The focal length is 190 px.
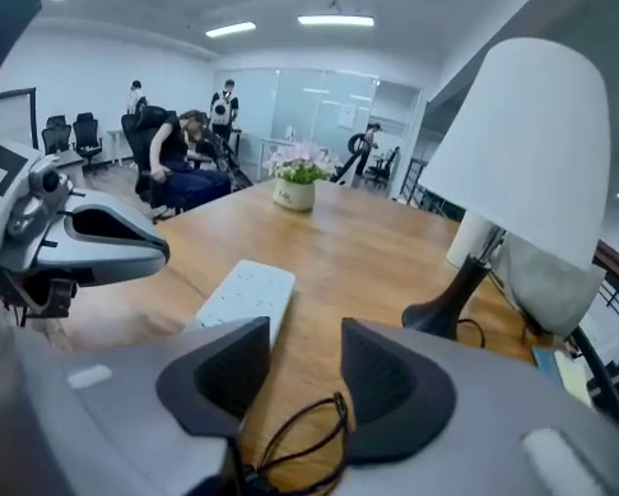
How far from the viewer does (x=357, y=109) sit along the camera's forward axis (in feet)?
10.219

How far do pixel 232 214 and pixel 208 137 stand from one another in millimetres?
2346

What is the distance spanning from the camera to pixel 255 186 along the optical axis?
665 mm

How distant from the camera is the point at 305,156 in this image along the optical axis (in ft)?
1.463

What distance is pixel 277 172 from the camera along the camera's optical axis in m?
0.478

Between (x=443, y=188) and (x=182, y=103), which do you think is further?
(x=182, y=103)

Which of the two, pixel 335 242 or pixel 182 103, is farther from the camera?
pixel 182 103

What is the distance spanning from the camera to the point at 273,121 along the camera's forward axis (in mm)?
3661

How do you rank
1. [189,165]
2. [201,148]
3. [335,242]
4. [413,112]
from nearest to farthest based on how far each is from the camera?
[335,242] < [189,165] < [201,148] < [413,112]

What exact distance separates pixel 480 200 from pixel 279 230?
1.250ft

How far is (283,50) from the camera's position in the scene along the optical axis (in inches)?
111.66

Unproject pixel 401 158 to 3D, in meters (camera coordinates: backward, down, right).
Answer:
(-3.520, -1.814, 1.940)

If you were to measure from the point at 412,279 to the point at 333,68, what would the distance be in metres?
4.330

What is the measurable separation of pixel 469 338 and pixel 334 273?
25.9cm

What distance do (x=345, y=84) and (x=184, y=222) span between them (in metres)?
4.127

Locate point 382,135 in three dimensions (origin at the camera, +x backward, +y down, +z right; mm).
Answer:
(-3612, -2399, 1616)

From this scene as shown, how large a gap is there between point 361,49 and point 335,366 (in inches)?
179.58

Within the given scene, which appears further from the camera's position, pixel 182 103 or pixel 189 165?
pixel 182 103

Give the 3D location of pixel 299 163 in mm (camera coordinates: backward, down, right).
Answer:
(-457, -212, -24)

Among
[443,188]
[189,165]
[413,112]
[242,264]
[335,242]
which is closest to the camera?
[443,188]

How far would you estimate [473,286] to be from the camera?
200 mm

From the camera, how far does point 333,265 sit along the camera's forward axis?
14.33 inches

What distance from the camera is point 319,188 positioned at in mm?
797
